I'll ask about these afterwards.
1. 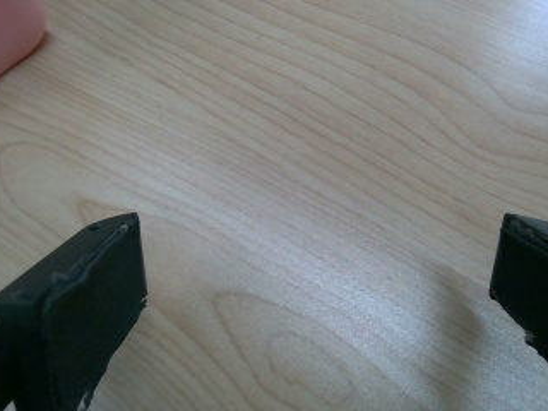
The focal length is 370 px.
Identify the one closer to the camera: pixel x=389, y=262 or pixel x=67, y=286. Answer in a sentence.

Of pixel x=389, y=262 and pixel x=67, y=286, the lower depth value goes to pixel x=67, y=286.

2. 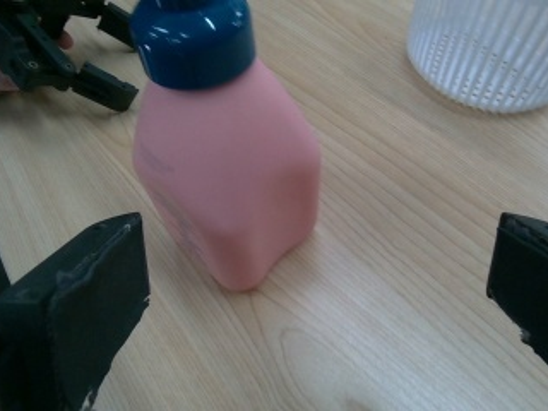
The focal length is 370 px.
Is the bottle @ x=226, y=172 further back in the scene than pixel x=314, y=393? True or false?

false

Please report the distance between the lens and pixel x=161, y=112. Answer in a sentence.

Along the camera's viewing axis, pixel x=161, y=112 is 4.9 inches out.

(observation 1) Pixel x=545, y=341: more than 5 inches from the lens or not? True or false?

false

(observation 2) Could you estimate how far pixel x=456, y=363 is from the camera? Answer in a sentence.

Measured from the camera, pixel x=456, y=363 is 6.6 inches away.

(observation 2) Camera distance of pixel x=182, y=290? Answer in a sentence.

Judging by eye, pixel x=182, y=290 is 7.8 inches from the camera.

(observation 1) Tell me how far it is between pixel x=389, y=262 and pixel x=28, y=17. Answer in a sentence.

Between pixel x=389, y=262 and pixel x=28, y=17, the distance is 6.5 inches.

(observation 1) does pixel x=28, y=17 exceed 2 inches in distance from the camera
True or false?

true

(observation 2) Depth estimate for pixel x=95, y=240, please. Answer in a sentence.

From the lens, pixel x=95, y=240 is about 3.0 inches away.

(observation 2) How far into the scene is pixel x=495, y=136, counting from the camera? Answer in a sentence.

The depth of pixel x=495, y=136 is 9.7 inches.

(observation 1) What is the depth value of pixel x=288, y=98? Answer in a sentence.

The range from the camera to pixel x=288, y=98 is 5.7 inches.

